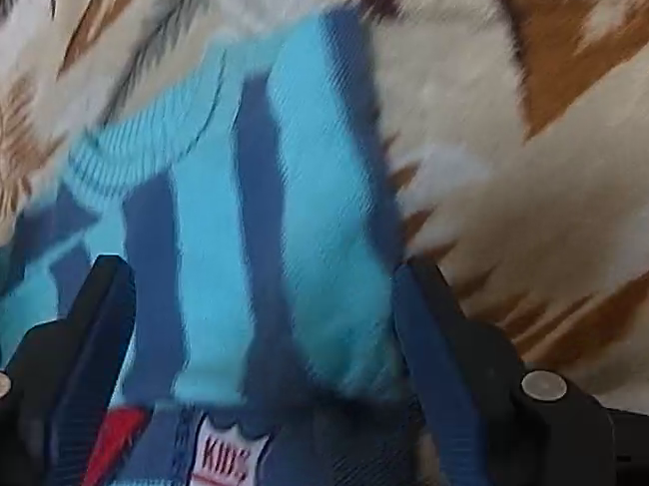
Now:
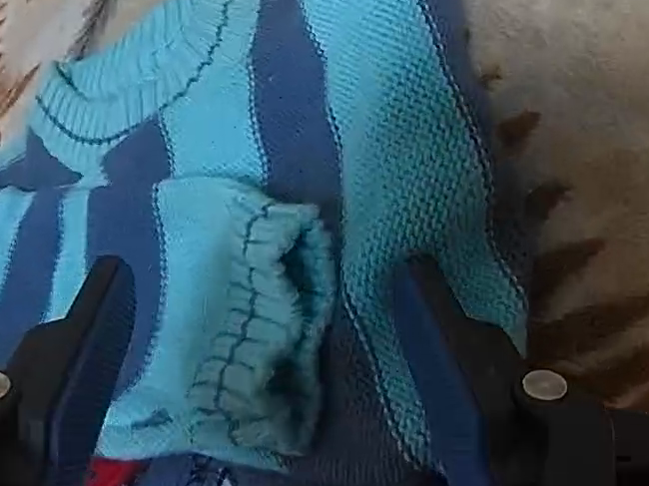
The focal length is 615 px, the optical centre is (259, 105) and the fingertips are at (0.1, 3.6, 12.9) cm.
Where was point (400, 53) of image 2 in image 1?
[326, 123]
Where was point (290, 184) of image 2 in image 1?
[254, 215]
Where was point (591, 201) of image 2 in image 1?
[449, 217]
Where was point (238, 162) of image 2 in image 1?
[221, 202]
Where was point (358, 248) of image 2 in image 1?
[294, 246]
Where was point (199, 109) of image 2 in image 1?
[196, 164]
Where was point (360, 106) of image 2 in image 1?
[302, 161]
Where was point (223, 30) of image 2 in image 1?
[215, 108]
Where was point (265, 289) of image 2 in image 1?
[237, 290]
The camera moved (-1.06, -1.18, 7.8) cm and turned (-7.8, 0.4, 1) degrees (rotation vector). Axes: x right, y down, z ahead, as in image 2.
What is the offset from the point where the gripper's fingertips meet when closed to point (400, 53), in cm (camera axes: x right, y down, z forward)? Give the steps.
Match in image 1: (326, 123)
Lens distortion: small
Without the rotation = (326, 123) rotated by (7.8, -0.4, -1) degrees = (322, 38)
Disparity in x = 322 - 400 = -78 px
Pixels from centre = 322 - 259 = 63 px
Depth = (focal length × move right - pixels from centre × move ahead) / disparity = (615 × (-1.06) - 63 × 7.8) / (-78) = (-651.9 - 491.4) / (-78) = -1143.3 / (-78) = 14.7 cm
Right of the camera = (x - centre x) × depth / focal length = (400 - 259) × 14.7 / 615 = 3.4 cm
Down from the camera = (y - centre y) × depth / focal length = (53 - 105) × 14.7 / 615 = -1.2 cm
From the fingertips = (right, down, depth) - fingertips = (3.4, -1.2, 14.7) - (0.1, 3.6, 12.9) = (3.3, -4.8, 1.8) cm
Between the fingers? no
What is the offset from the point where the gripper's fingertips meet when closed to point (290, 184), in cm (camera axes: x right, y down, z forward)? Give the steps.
Match in image 1: (254, 215)
Lens distortion: small
Without the rotation = (254, 215) rotated by (7.8, -0.4, -1) degrees = (251, 130)
Disparity in y = 130 - 184 = -54 px
Pixels from centre = 130 - 105 = 25 px
Depth = (focal length × move down - pixels from centre × move ahead) / disparity = (615 × (-1.18) - 25 × 7.8) / (-54) = (-725.7 - 195) / (-54) = -920.7 / (-54) = 17.1 cm
Right of the camera = (x - centre x) × depth / focal length = (290 - 259) × 17.1 / 615 = 0.9 cm
Down from the camera = (y - centre y) × depth / focal length = (184 - 105) × 17.1 / 615 = 2.2 cm
From the fingertips = (right, down, depth) - fingertips = (0.9, 2.2, 17.1) - (0.1, 3.6, 12.9) = (0.8, -1.4, 4.2) cm
Between the fingers? no
